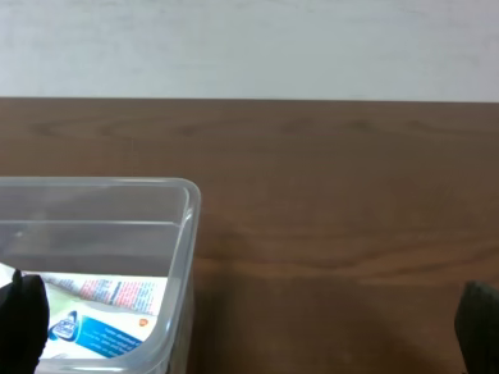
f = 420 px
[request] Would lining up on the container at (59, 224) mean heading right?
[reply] Nope
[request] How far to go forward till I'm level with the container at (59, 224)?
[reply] 17.2 cm
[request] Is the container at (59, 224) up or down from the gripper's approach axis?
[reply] Down
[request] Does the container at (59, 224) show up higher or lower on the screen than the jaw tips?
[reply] Higher
